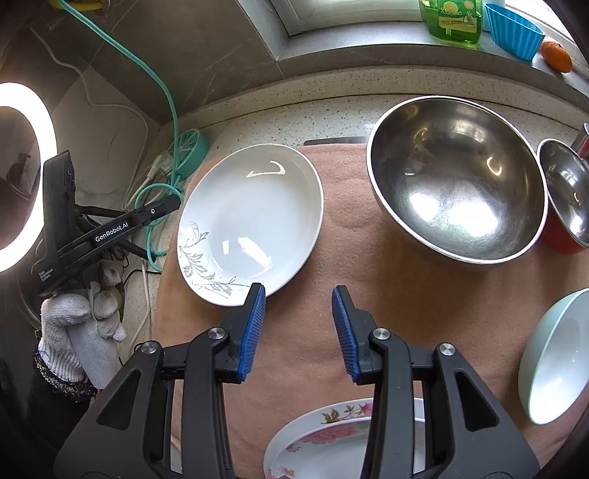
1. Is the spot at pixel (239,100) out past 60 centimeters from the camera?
no
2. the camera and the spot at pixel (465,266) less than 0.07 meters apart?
no
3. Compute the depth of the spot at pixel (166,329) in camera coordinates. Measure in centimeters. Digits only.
25.2
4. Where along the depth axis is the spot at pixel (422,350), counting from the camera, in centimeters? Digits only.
7.1
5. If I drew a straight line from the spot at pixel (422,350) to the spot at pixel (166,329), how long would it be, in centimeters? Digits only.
30.1
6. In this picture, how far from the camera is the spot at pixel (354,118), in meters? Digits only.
0.292
